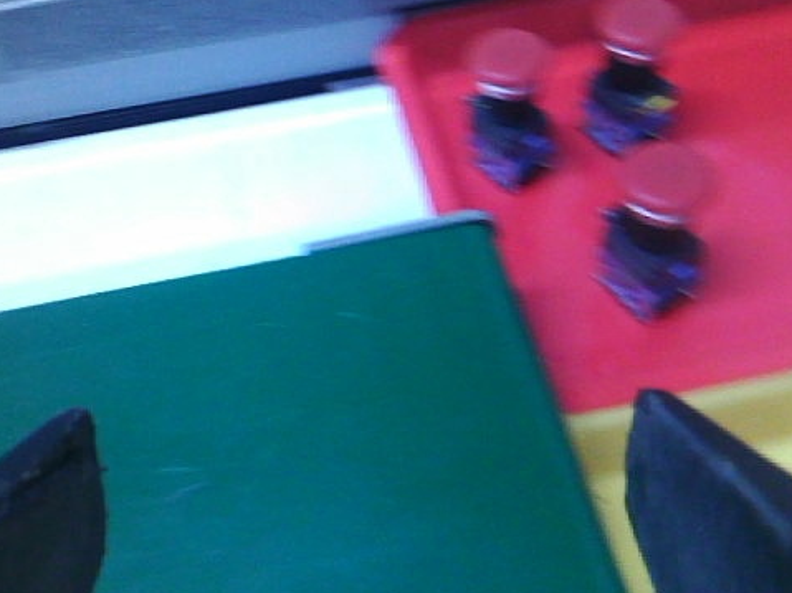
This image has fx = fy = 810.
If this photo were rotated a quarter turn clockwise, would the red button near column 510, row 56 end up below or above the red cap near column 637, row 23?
above
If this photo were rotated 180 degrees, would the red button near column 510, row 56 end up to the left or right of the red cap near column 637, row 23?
right
